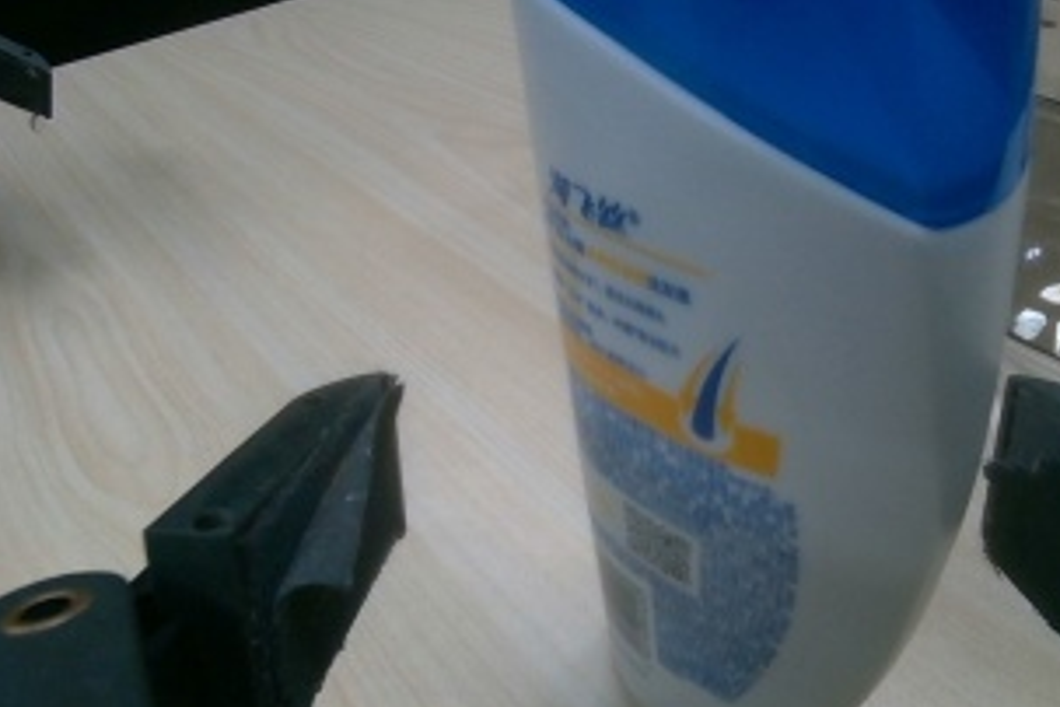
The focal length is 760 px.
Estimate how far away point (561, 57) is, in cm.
7.2
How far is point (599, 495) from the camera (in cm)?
11.9
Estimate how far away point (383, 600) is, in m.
0.187
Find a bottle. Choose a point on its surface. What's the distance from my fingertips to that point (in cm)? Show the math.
Where the fingertips would meet: pixel (681, 404), depth: about 11.2 cm
Bottle: pixel (774, 376), depth: about 7.9 cm
Ahead = object depth - fingertip depth = 7.9 - 11.2 = -3.3 cm
Right of the fingertips: about 0.7 cm
Down from the fingertips: about -0.5 cm
Distance = sqrt(ahead^2 + right^2 + down^2) = sqrt((-3.3)^2 + 0.7^2 + (-0.5)^2) = 3.4 cm
